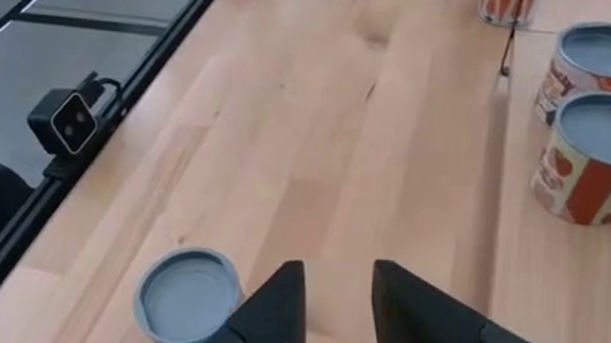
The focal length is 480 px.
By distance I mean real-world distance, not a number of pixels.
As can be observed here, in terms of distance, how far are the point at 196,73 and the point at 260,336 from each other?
48.1 cm

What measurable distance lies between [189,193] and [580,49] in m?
0.309

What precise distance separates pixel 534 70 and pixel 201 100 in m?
0.306

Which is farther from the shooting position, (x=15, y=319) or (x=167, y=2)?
(x=167, y=2)

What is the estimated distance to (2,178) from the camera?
532mm

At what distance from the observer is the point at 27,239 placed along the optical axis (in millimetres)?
386

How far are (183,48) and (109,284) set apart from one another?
1.021 ft

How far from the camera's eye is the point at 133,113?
47.6 centimetres

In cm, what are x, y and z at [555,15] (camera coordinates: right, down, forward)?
(27.5, -17.1, 54.0)

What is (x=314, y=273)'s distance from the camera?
12.98 inches

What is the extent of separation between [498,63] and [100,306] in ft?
1.398

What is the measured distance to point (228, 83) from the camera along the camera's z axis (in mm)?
498

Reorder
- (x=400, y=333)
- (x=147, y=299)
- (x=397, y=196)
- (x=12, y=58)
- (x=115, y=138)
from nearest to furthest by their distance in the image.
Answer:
(x=400, y=333) → (x=147, y=299) → (x=397, y=196) → (x=115, y=138) → (x=12, y=58)

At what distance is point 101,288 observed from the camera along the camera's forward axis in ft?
1.069

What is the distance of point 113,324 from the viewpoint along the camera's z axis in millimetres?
306

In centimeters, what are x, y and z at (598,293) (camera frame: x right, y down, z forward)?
(16.5, 6.9, 26.6)

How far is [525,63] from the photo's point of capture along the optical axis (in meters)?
0.413

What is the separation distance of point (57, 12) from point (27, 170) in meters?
1.133

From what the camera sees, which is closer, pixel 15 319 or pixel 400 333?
pixel 400 333

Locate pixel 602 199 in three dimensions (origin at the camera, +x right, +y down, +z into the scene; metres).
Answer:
(0.178, 0.017, 0.287)

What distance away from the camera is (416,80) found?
47.8cm

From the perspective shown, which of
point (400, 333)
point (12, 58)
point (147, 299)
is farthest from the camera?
point (12, 58)

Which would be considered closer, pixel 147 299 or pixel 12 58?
pixel 147 299
